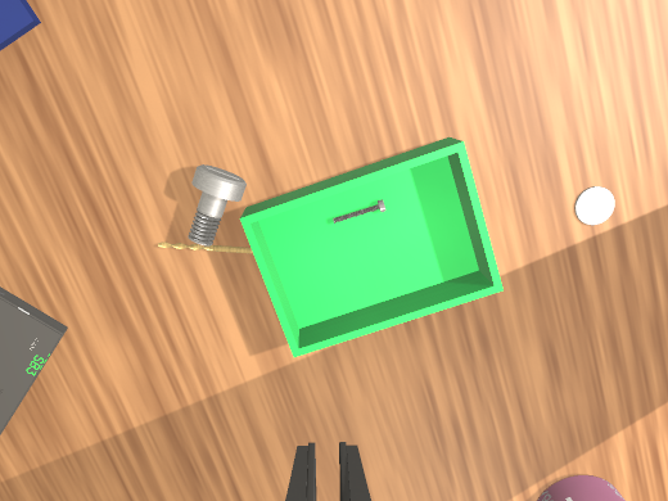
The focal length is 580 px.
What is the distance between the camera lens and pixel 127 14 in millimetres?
332

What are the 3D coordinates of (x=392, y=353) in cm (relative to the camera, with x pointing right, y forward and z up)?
(3.9, 39.2, -7.0)

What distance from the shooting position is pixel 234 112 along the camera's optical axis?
13.70 inches

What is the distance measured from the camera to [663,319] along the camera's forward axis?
1.291ft

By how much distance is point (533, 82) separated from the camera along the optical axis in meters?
0.351

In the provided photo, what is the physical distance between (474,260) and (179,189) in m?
0.191

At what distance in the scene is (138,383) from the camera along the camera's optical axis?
39.1cm

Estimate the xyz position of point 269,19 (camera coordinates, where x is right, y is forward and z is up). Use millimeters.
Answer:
(-37, 336, 132)

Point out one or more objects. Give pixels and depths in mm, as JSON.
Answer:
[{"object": "bolt", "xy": [359, 212], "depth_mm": 358}, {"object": "tray", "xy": [374, 248], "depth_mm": 370}, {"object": "coin", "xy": [594, 206], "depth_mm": 370}]

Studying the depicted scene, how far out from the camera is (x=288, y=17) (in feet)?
1.102

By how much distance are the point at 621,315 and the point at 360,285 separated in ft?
0.574

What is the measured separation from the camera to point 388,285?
377 mm

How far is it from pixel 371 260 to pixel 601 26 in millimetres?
189

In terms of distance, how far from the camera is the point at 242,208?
36.3 cm
